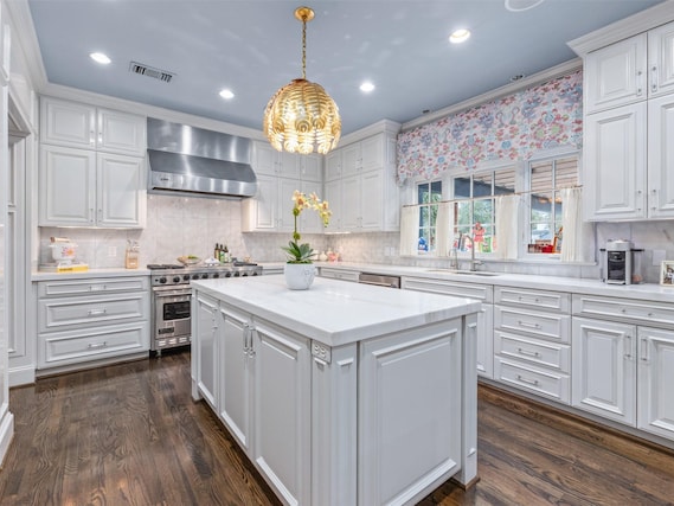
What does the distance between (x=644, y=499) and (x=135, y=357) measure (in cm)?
389

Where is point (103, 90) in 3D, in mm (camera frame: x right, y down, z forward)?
(-2209, -1535, 3278)

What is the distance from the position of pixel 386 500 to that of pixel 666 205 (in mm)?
2433

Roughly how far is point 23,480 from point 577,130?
4217 mm

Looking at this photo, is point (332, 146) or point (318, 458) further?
point (332, 146)

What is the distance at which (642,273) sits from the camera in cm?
264

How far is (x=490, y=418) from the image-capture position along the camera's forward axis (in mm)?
2432

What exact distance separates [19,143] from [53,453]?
237cm

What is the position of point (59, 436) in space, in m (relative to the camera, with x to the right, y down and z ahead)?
(-1.69, 1.12, 2.10)

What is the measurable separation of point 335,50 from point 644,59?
202 cm

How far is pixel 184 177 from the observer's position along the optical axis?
380 cm

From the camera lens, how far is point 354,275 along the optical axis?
4209 mm

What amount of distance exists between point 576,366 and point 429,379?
153 centimetres

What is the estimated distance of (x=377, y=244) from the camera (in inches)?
190

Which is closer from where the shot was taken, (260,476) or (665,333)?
(260,476)

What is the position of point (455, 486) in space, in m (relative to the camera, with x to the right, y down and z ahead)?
(0.57, 1.13, 1.74)

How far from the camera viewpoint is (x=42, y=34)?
2396mm

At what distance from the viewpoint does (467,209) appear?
3.90 metres

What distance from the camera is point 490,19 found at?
232 centimetres

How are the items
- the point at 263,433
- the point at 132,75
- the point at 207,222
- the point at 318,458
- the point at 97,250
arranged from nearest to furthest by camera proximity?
1. the point at 318,458
2. the point at 263,433
3. the point at 132,75
4. the point at 97,250
5. the point at 207,222

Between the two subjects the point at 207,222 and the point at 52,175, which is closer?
the point at 52,175

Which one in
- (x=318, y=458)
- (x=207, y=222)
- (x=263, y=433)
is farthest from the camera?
(x=207, y=222)

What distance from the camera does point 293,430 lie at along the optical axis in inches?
55.0
